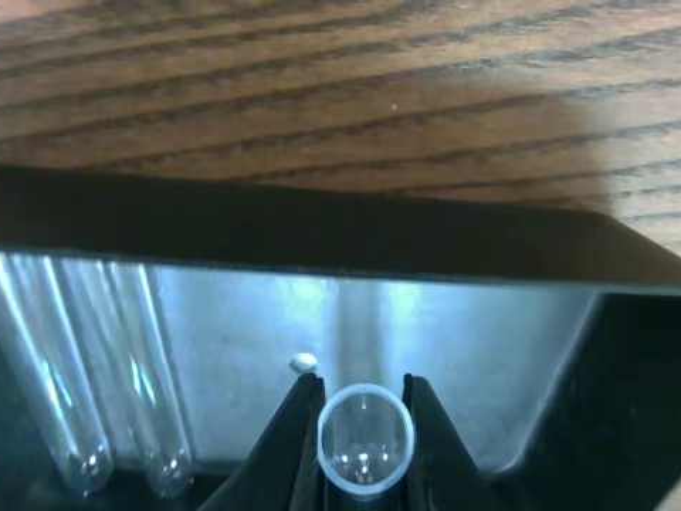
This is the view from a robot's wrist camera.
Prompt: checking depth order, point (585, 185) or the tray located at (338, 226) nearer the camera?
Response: The tray located at (338, 226)

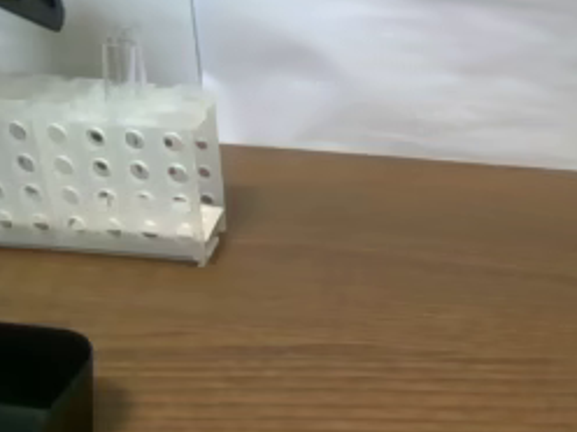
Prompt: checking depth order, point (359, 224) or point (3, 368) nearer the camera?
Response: Point (3, 368)

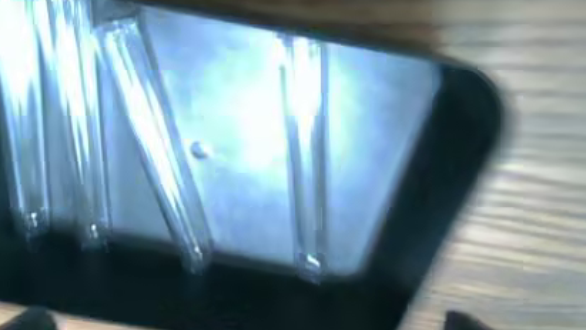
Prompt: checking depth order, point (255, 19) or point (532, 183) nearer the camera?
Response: Point (255, 19)

